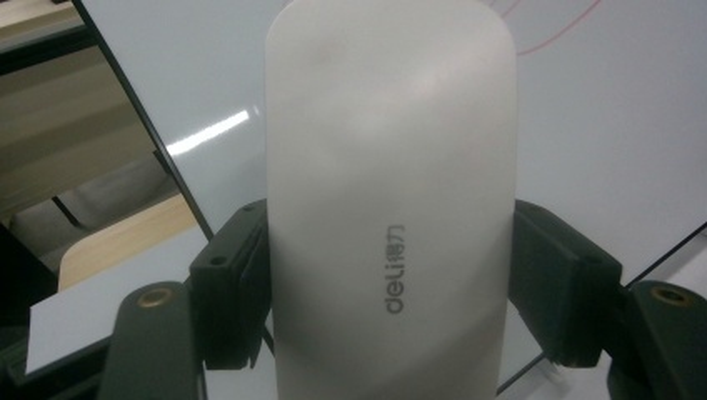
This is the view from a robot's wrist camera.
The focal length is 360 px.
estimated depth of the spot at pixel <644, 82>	23.0cm
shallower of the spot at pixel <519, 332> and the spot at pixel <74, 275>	The spot at pixel <519, 332>
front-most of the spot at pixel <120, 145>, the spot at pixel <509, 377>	The spot at pixel <509, 377>
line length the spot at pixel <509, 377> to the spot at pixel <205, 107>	20.8cm
